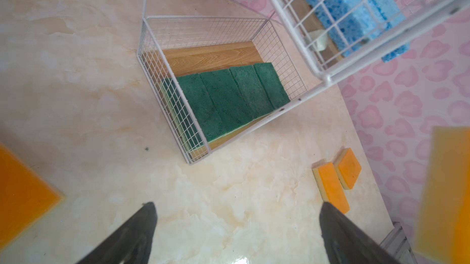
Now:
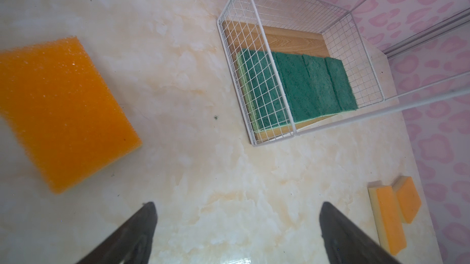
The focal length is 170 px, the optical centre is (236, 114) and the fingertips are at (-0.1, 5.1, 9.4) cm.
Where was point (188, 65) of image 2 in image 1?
[110, 106]
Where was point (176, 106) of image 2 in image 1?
[101, 149]
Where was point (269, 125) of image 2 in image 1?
[198, 144]
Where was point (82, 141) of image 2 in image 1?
out of view
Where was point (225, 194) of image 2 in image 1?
[166, 217]
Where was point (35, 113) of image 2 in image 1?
out of view
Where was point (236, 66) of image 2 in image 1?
[161, 95]
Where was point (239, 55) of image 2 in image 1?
[160, 85]
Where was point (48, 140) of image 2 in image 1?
out of view
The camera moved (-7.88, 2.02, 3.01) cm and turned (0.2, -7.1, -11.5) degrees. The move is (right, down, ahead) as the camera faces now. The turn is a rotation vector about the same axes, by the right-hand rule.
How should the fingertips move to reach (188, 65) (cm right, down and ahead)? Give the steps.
Same point in image 1: (110, 106)
Lens distortion: small
Corrected for the turn = (110, 106) rotated by (-0.2, 7.1, 11.5) degrees = (144, 86)
Disparity in x = 144 − 188 = -44 px
Pixels from centre = 144 − 236 = -92 px
Depth = (focal length × move right − pixels from centre × move ahead) ÷ disparity = (170 × (-7.88) − (-92) × 3.01) ÷ (-44) = (-1339.6 − (-276.92)) ÷ (-44) = -1062.68 ÷ (-44) = 24.2 cm
Right of the camera ≈ -6.7 cm
Down from the camera ≈ -6.5 cm
From the fingertips = (right, down, depth) − fingertips = (-6.7, -6.5, 24.2) − (-0.1, 5.1, 9.4) = (-6.6, -11.6, 14.8) cm
If I closed now, would that point be between the fingertips? no
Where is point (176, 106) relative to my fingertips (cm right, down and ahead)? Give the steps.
Same point in image 1: (101, 149)
Lens distortion: small
Corrected for the turn = (101, 149) rotated by (-0.2, 7.1, 11.5) degrees = (128, 123)
Disparity in x = 128 − 176 = -48 px
Pixels from centre = 128 − 236 = -108 px
Depth = (focal length × move right − pixels from centre × move ahead) ÷ disparity = (170 × (-7.88) − (-108) × 3.01) ÷ (-48) = (-1339.6 − (-325.08)) ÷ (-48) = -1014.52 ÷ (-48) = 21.1 cm
Right of the camera = (x − centre x) × depth ÷ focal length = (176 − 236) × 21.1 ÷ 170 = -7.4 cm
Down from the camera = (y − centre y) × depth ÷ focal length = (106 − 114) × 21.1 ÷ 170 = -1.0 cm
From the fingertips = (right, down, depth) − fingertips = (-7.4, -1.0, 21.1) − (-0.1, 5.1, 9.4) = (-7.3, -6.1, 11.7) cm
If I closed now, would that point be between the fingertips? no
